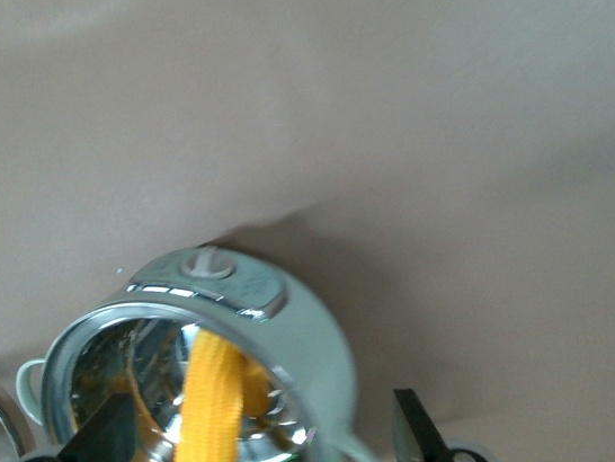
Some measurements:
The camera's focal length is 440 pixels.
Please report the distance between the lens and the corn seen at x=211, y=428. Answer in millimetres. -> Approximately 321 mm.
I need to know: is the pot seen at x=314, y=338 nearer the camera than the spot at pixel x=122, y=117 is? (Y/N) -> Y.
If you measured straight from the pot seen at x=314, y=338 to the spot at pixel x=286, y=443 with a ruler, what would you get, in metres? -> Approximately 0.109 m.
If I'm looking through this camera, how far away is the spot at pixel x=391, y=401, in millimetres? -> Approximately 411 mm.
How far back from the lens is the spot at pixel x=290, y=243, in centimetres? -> Approximately 39.6 cm.
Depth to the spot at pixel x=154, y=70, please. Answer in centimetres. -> Approximately 38.3 cm.
